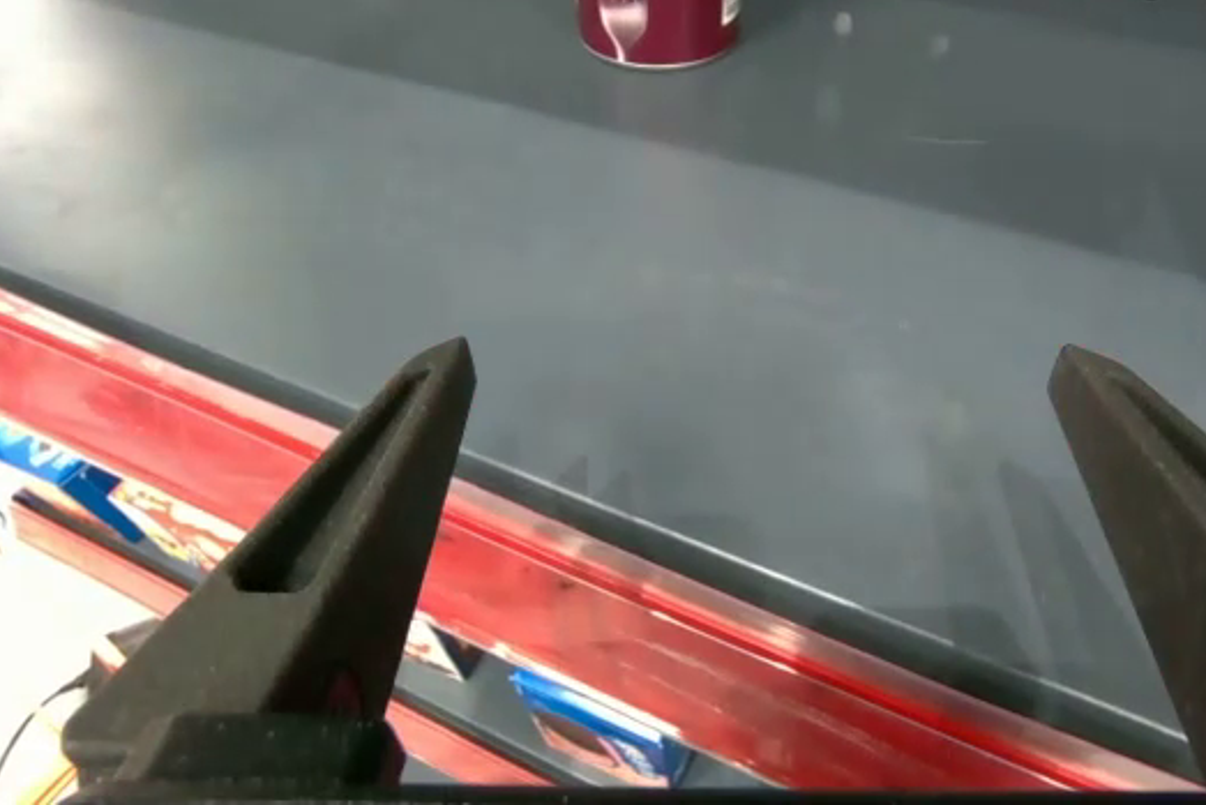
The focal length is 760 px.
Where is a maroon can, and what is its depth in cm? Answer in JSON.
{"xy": [656, 14], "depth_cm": 27.6}
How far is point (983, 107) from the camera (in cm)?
26.8
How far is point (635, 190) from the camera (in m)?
0.240
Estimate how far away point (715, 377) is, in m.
0.191
